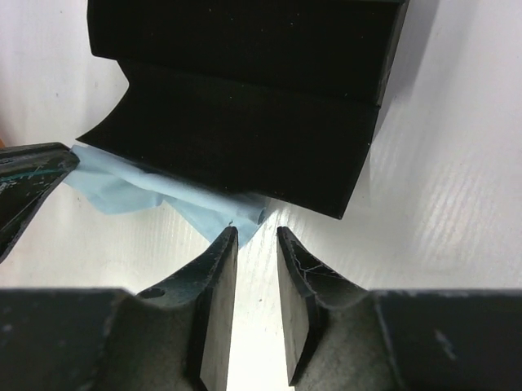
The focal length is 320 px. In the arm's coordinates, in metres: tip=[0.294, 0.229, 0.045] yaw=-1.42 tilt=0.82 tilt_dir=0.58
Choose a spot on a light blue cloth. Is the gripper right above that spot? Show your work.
Light blue cloth: at (117, 186)
Where the gripper would land: (283, 216)
Gap right in the picture: about -0.104 m
Gap up in the picture: about 0.015 m
Picture right, in the arm's axes = (cos(yaw), sin(yaw)) = (cos(-1.42), sin(-1.42)) = (0.150, -0.989)
Picture up, in the arm's axes = (-sin(yaw), cos(yaw)) = (0.989, 0.150)
Move = gap right * picture right + gap up * picture up = -0.104 * (0.150, -0.989) + 0.015 * (0.989, 0.150) = (-0.001, 0.105) m
Goal = tip + move = (0.294, 0.229) + (-0.001, 0.105) = (0.293, 0.334) m
Distance to move = sqrt((-0.001)^2 + 0.105^2) = 0.105 m
Lined up (within 0.02 m)? 0.105 >= 0.02, so no
